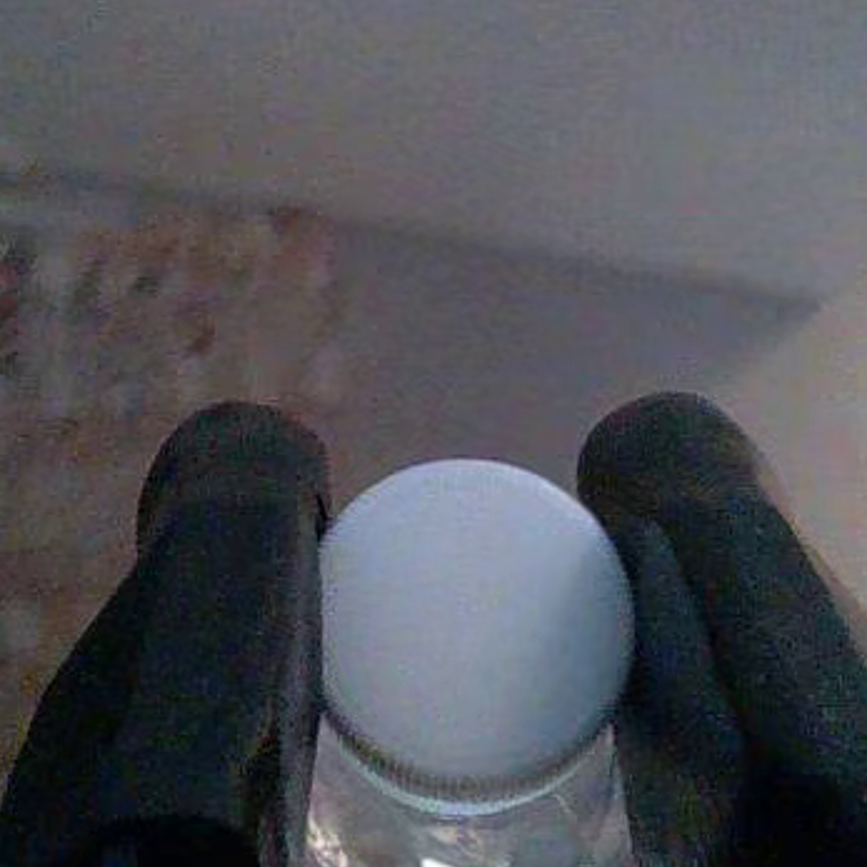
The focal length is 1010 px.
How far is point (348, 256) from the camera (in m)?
0.69
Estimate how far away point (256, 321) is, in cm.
70.3
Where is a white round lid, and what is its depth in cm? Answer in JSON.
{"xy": [473, 583], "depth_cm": 8.2}
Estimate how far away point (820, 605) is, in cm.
6.6
